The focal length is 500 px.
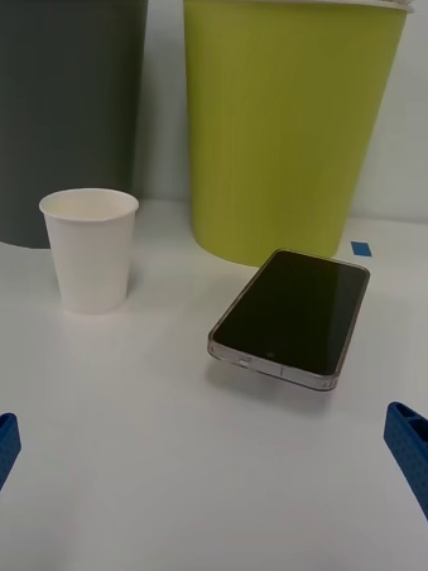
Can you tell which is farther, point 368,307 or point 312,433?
point 368,307

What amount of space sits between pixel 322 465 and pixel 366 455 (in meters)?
0.028

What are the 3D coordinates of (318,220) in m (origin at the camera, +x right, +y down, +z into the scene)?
(0.099, -0.062, 0.470)

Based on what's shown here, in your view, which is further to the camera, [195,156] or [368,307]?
[195,156]

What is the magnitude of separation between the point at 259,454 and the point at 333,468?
4.0cm

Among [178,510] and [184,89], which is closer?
[178,510]

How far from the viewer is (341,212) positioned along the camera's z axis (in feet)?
1.594

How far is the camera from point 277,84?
0.390 meters

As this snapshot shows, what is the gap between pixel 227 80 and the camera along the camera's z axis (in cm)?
40.2

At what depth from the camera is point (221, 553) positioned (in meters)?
0.221

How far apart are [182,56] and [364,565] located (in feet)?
1.669

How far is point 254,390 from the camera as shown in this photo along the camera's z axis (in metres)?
0.320

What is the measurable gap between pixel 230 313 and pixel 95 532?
0.499 feet

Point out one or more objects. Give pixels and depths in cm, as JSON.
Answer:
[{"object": "black smartphone", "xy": [292, 315], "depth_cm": 33.1}, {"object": "small white paper cup", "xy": [92, 248], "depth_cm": 35.0}, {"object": "gray bin", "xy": [35, 108], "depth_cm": 40.8}, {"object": "light green bin", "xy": [284, 120], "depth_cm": 40.6}]

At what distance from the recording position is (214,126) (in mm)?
433

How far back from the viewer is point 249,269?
18.85 inches

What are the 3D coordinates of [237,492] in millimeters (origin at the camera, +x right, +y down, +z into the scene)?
(12, 104, 250)

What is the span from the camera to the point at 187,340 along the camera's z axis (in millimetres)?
366
